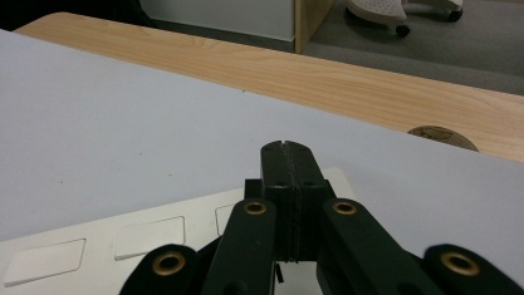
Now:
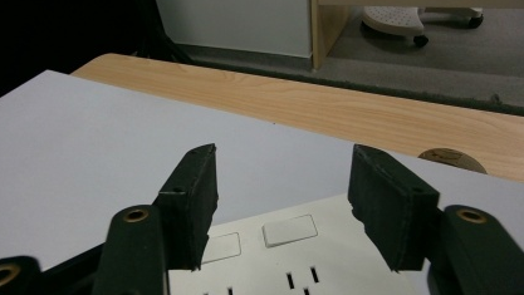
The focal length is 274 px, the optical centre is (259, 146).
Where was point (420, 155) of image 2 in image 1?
[408, 132]
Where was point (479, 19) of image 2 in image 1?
[459, 13]
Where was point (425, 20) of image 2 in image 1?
[408, 11]
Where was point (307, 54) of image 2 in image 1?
[289, 37]
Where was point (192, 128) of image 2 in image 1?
[148, 94]
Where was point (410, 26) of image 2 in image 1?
[393, 15]
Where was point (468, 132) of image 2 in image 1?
[459, 109]
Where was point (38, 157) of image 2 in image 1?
out of view
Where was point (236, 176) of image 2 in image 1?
[195, 149]
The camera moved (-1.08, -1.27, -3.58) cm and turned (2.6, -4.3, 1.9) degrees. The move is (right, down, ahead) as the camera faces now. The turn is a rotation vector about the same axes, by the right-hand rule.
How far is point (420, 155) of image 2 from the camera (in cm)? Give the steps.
In image 1: (408, 132)
Lens distortion: small
Without the rotation = (408, 132) rotated by (-2.6, 4.3, -1.9) degrees = (435, 139)
Parallax in y = 139 - 155 = -16 px
Pixels from centre = 139 - 146 = -7 px
Depth = (focal length * move down - pixels from centre * move ahead) / parallax = (274 * (-1.27) - (-7) * (-3.58)) / (-16) = (-347.98 - 25.06) / (-16) = -373.04 / (-16) = 23.3 cm
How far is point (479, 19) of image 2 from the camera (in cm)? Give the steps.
In image 1: (459, 13)
Lens distortion: small
Without the rotation = (459, 13) rotated by (-2.6, 4.3, -1.9) degrees = (483, 14)
Parallax in y = 14 - 19 = -5 px, too small to triangulate
Depth ≈ 140.3 cm
